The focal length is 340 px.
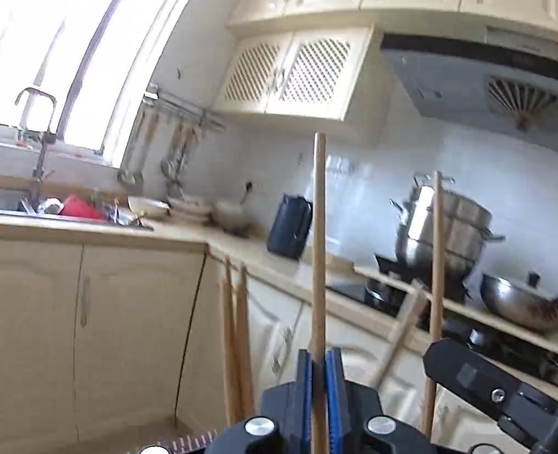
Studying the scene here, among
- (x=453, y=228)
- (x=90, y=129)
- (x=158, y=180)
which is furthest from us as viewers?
(x=158, y=180)

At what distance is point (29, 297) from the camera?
64.9cm

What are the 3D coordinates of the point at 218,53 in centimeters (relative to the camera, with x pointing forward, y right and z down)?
(154.0, -32.0, -88.0)

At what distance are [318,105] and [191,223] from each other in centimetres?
72.3

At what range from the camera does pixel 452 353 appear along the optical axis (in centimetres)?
12.0

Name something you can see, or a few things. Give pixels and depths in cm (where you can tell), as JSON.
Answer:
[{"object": "wok", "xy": [526, 305], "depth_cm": 66.3}, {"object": "steel pot", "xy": [444, 231]}, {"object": "wooden chopstick", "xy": [319, 248], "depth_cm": 15.2}]

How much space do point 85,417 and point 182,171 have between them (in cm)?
115.5

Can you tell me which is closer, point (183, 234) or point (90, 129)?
point (183, 234)

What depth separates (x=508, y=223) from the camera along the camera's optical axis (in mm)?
1050

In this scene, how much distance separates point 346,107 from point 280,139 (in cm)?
60.6

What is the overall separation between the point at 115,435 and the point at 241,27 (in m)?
1.82

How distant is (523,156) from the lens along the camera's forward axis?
1038mm

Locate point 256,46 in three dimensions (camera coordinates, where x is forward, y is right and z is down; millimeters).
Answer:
(1515, -132, -900)

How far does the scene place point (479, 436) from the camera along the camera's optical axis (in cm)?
54.8

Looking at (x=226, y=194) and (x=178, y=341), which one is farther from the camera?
(x=226, y=194)

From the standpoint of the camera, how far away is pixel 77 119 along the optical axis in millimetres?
1216

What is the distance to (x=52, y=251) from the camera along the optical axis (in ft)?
2.25

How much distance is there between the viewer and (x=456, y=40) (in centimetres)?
76.8
